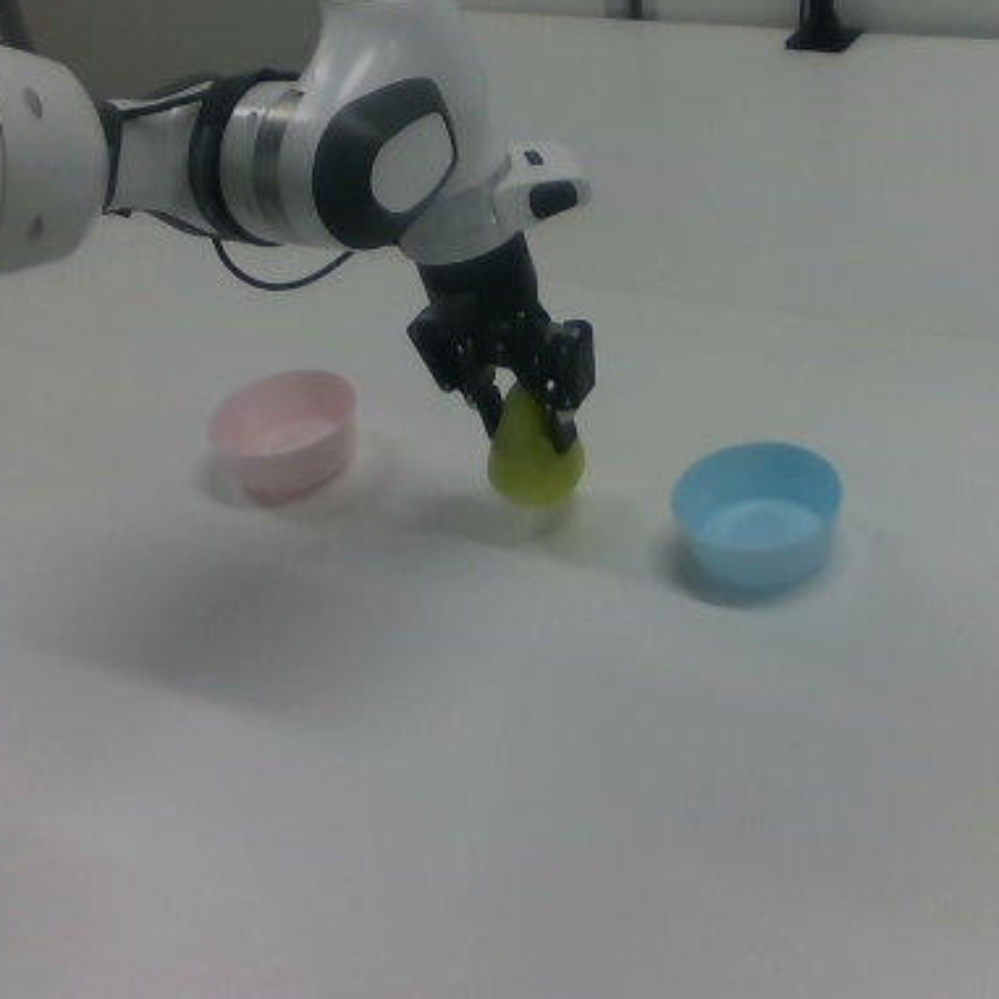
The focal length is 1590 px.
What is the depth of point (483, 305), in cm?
103.6
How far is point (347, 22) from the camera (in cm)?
91.7
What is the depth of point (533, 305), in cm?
106.0
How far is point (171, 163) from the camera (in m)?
0.930
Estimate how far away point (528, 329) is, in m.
1.060
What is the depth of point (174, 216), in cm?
95.3
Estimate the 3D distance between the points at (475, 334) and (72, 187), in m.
0.401
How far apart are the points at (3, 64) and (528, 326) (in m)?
0.428
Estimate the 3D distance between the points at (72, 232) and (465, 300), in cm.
33.8
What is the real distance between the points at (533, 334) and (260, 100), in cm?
24.7
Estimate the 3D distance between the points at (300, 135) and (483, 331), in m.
0.240
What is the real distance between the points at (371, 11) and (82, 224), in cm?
24.9
